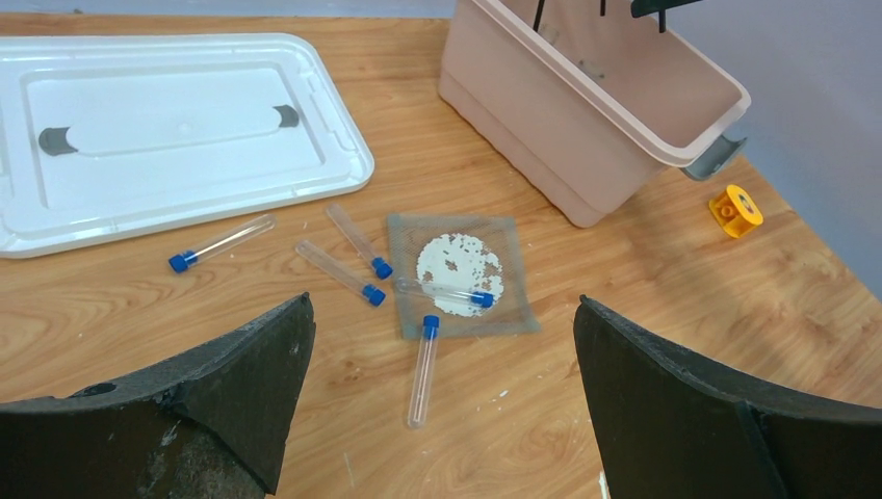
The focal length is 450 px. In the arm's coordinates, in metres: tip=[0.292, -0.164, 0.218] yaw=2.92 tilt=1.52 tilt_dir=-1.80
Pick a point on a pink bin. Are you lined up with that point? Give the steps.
Pink bin: pixel (598, 101)
Where the gripper would land if it went straight down: (358, 446)
Error right in the image ~ 0.149 m
Error up in the image ~ 0.253 m
Image right, in the arm's axes = (cos(yaw), sin(yaw)) = (cos(2.92), sin(2.92)) = (-0.976, 0.220)
Image up, in the arm's axes = (-sin(yaw), cos(yaw)) = (-0.220, -0.976)
Move = error right * image right + error up * image up = 0.149 * (-0.976, 0.220) + 0.253 * (-0.220, -0.976) = (-0.201, -0.214) m
Target = tip + move = (0.292, -0.164) + (-0.201, -0.214) = (0.091, -0.378) m
Length of the move = sqrt((-0.201)**2 + (-0.214)**2) = 0.294 m
Lined up (within 0.02 m)? 0.294 >= 0.02, so no
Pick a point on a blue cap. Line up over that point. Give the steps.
Blue cap: pixel (371, 293)
Where the gripper would land if it went straight down: (358, 446)
Error right in the image ~ -0.005 m, ignoring height (the point only appears right of the landing spot because of the viewpoint)
Error up in the image ~ 0.114 m
Image right, in the arm's axes = (cos(yaw), sin(yaw)) = (cos(2.92), sin(2.92)) = (-0.976, 0.220)
Image up, in the arm's axes = (-sin(yaw), cos(yaw)) = (-0.220, -0.976)
Move = error right * image right + error up * image up = -0.005 * (-0.976, 0.220) + 0.114 * (-0.220, -0.976) = (-0.020, -0.112) m
Target = tip + move = (0.292, -0.164) + (-0.020, -0.112) = (0.272, -0.276) m
Length of the move = sqrt((-0.020)**2 + (-0.112)**2) = 0.114 m
Already lined up (within 0.02 m)? 0.114 >= 0.02, so no
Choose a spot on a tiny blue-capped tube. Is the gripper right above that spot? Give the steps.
Tiny blue-capped tube: pixel (307, 250)
Where the gripper would land if it went straight down: (358, 446)
Error right in the image ~ -0.062 m
Error up in the image ~ 0.146 m
Image right, in the arm's axes = (cos(yaw), sin(yaw)) = (cos(2.92), sin(2.92)) = (-0.976, 0.220)
Image up, in the arm's axes = (-sin(yaw), cos(yaw)) = (-0.220, -0.976)
Move = error right * image right + error up * image up = -0.062 * (-0.976, 0.220) + 0.146 * (-0.220, -0.976) = (0.028, -0.156) m
Target = tip + move = (0.292, -0.164) + (0.028, -0.156) = (0.320, -0.320) m
Length of the move = sqrt(0.028**2 + (-0.156)**2) = 0.158 m
Lined up (within 0.02 m)? 0.158 >= 0.02, so no
